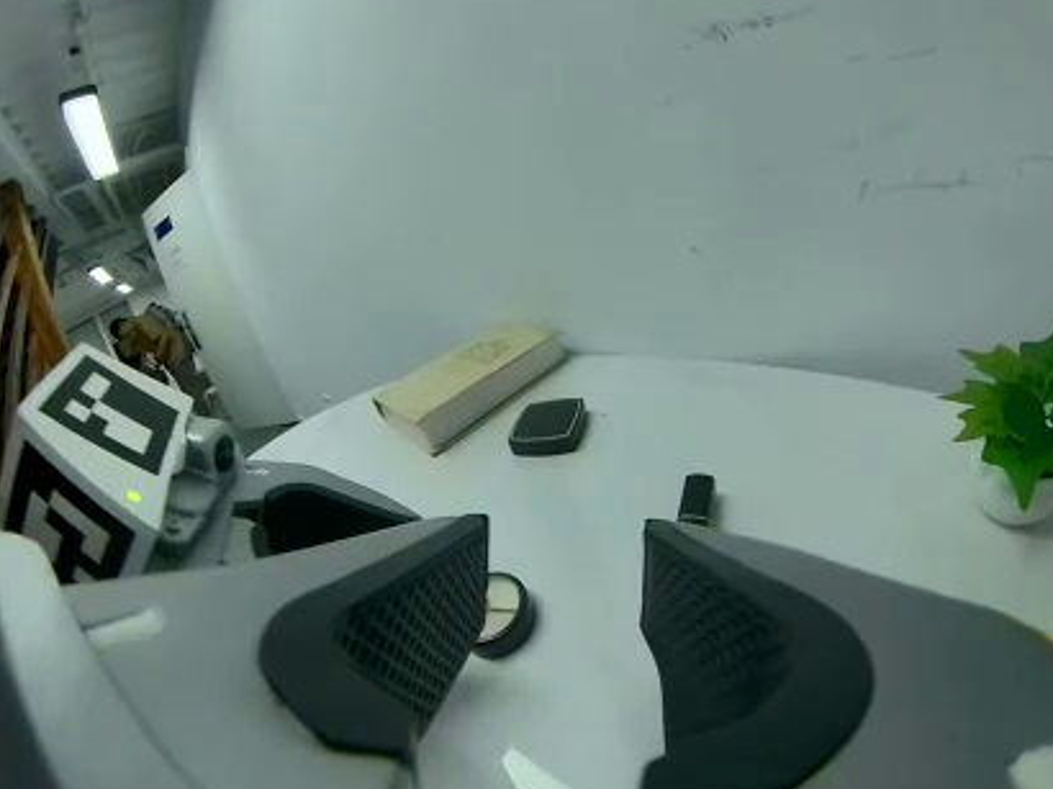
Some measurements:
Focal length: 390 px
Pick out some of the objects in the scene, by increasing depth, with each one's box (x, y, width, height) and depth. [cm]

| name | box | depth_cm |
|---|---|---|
| small black object | [473, 573, 64, 87] | 18.5 |
| small black object | [678, 473, 39, 54] | 22.7 |
| small black object | [509, 398, 77, 59] | 35.1 |

